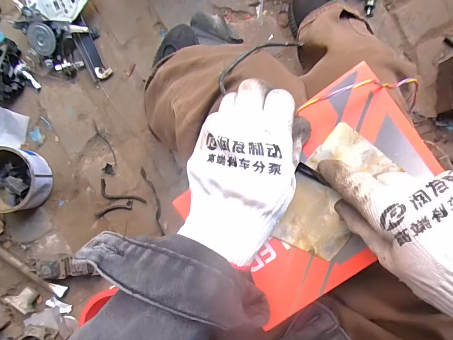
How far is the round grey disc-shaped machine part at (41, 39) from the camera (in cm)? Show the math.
Endpoints: (41, 22), (41, 56)
Real span ≈ 8.1 cm
Span in pixels = 56 − 22 = 34 px
Focal length ≈ 320 px
Distance from the camera = focal length × real span ÷ span in pixels = 320 × 8.1 ÷ 34 = 76.2 cm
